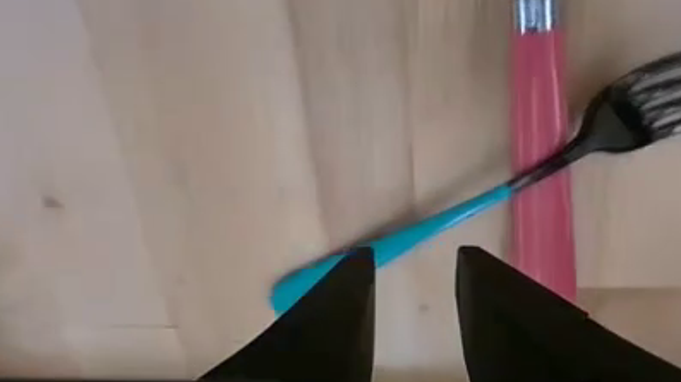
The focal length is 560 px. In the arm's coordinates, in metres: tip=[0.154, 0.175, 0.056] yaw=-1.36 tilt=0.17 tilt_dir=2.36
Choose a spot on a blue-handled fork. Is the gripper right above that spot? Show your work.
Blue-handled fork: pixel (448, 218)
Where the gripper would land: (428, 142)
Offset right in the image ≈ 0.008 m
Offset up in the image ≈ -0.022 m
Image right, in the arm's axes = (cos(yaw), sin(yaw)) = (cos(-1.36), sin(-1.36)) = (0.209, -0.978)
Image up, in the arm's axes = (-sin(yaw), cos(yaw)) = (0.978, 0.209)
Move = offset right × image right + offset up × image up = 0.008 × (0.209, -0.978) + (-0.022) × (0.978, 0.209) = (-0.020, -0.012) m
Goal = tip + move = (0.154, 0.175) + (-0.020, -0.012) = (0.134, 0.163) m
Distance to move = √((-0.020)² + (-0.012)²) = 0.023 m
Lined up (within 0.02 m)? 0.023 ≥ 0.02, so no
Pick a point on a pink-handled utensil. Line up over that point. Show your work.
Pink-handled utensil: pixel (542, 115)
Where the gripper would land: (428, 142)
Offset right in the image ≈ 0.031 m
Offset up in the image ≈ 0.014 m
Image right, in the arm's axes = (cos(yaw), sin(yaw)) = (cos(-1.36), sin(-1.36)) = (0.209, -0.978)
Image up, in the arm's axes = (-sin(yaw), cos(yaw)) = (0.978, 0.209)
Move = offset right × image right + offset up × image up = 0.031 × (0.209, -0.978) + 0.014 × (0.978, 0.209) = (0.020, -0.027) m
Goal = tip + move = (0.154, 0.175) + (0.020, -0.027) = (0.174, 0.148) m
Distance to move = √(0.020² + (-0.027)²) = 0.034 m
Already lined up (within 0.02 m)? 0.034 ≥ 0.02, so no
